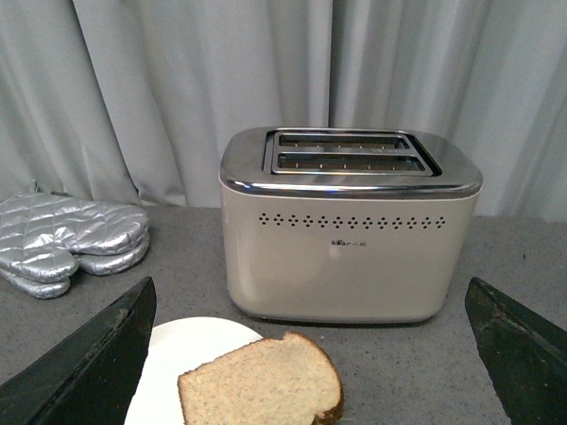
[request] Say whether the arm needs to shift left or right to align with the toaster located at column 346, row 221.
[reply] Right
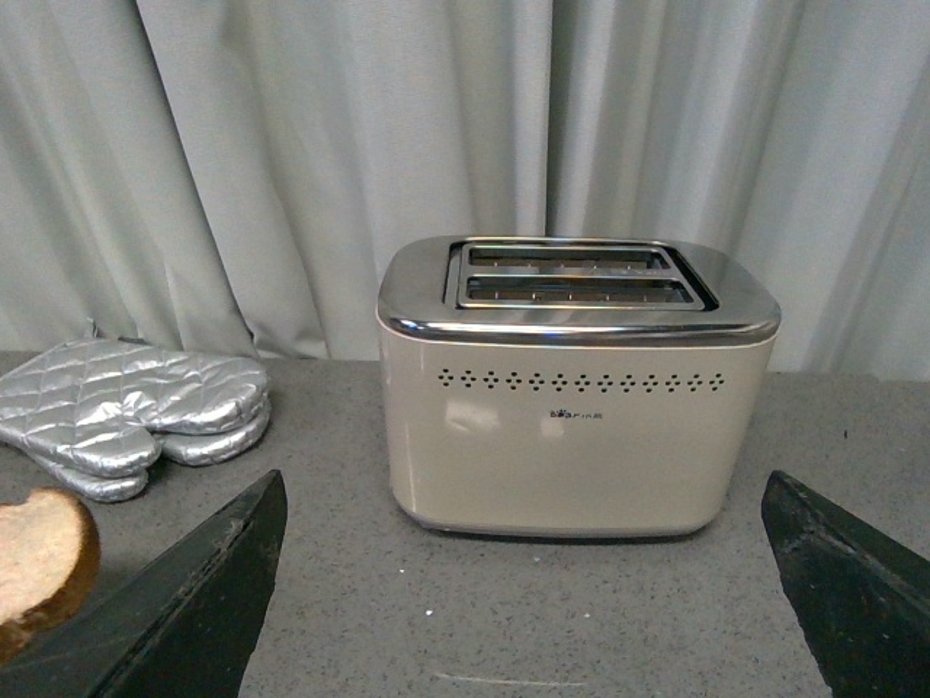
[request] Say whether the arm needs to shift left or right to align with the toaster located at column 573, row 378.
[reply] Right
